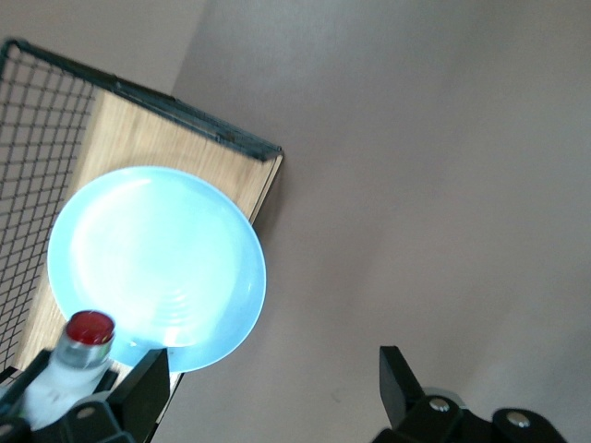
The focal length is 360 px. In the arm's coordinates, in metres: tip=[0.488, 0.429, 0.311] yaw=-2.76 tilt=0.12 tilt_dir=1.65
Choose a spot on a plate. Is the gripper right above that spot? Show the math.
Plate: pixel (158, 250)
Where the gripper would land: (295, 213)
Offset right in the image ≈ -0.112 m
Offset up in the image ≈ 0.004 m
Image right, in the arm's axes = (cos(yaw), sin(yaw)) = (cos(-2.76), sin(-2.76)) = (-0.928, -0.372)
Image up, in the arm's axes = (-sin(yaw), cos(yaw)) = (0.372, -0.928)
Move = offset right × image right + offset up × image up = -0.112 × (-0.928, -0.372) + 0.004 × (0.372, -0.928) = (0.105, 0.038) m
Goal = tip + move = (0.488, 0.429) + (0.105, 0.038) = (0.593, 0.467) m
Distance to move = √(0.105² + 0.038²) = 0.112 m
Lined up (within 0.02 m)? 0.112 ≥ 0.02, so no
